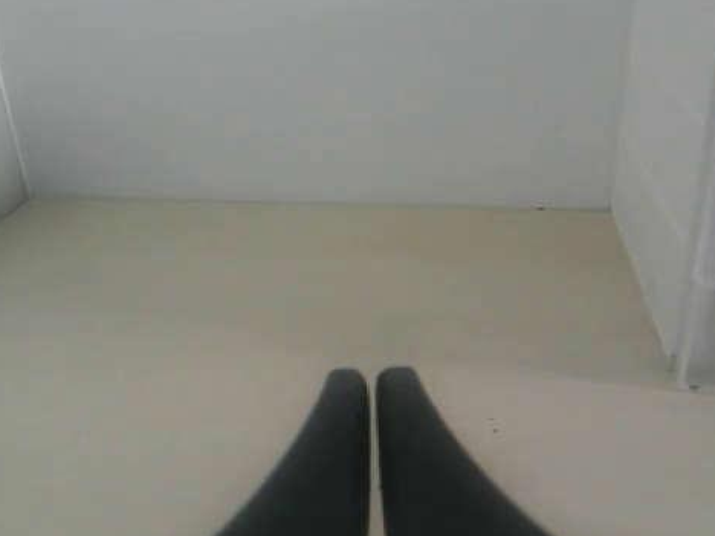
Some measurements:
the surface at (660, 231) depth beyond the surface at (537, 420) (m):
0.07
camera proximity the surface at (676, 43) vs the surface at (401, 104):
surface at (676, 43)
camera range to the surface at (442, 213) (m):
0.68
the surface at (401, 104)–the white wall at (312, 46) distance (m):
0.09
